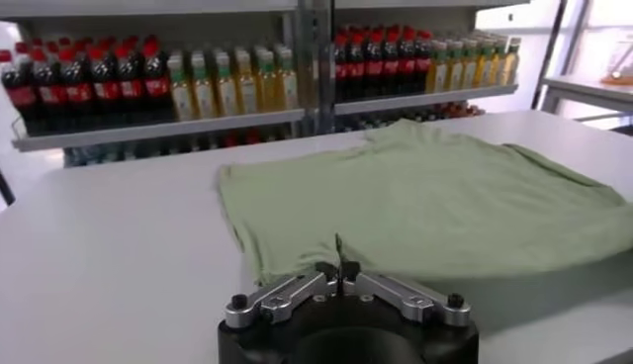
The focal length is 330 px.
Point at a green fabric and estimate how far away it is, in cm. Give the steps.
Pixel: (445, 205)
Edges: (224, 204), (620, 197)
Span in the image = √((620 - 224)² + (204 - 197)²) = 396 px
Physical span ≈ 57.5 cm
Depth = focal length × physical span / span in the image = 330 × 57.5 / 396 = 47.9 cm
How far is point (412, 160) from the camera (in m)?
0.612
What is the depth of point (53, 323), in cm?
31.2
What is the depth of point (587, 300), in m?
0.327
